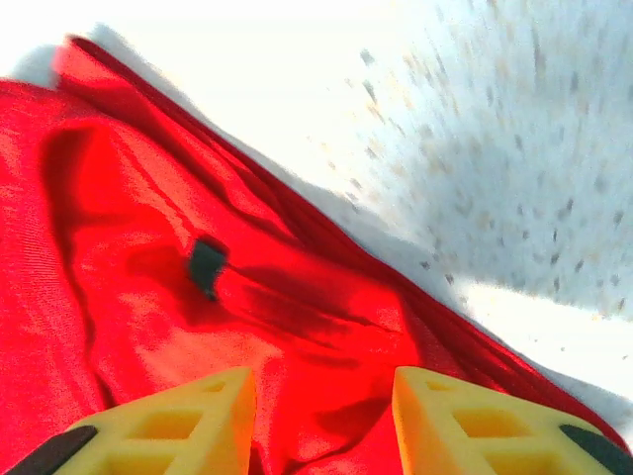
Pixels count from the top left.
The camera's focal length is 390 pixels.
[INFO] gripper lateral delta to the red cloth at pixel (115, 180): 7.8 centimeters left
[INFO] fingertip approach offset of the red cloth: 7.2 centimeters
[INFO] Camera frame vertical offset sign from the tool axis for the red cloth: up
